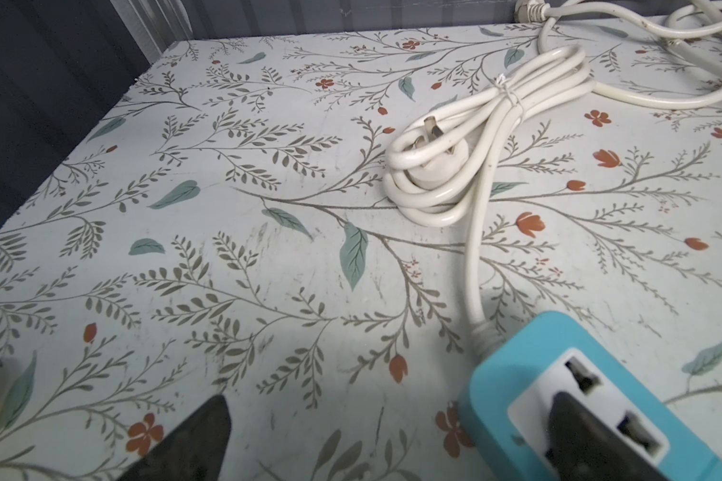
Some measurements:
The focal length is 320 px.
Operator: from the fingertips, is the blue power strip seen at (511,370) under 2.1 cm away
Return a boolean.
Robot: False
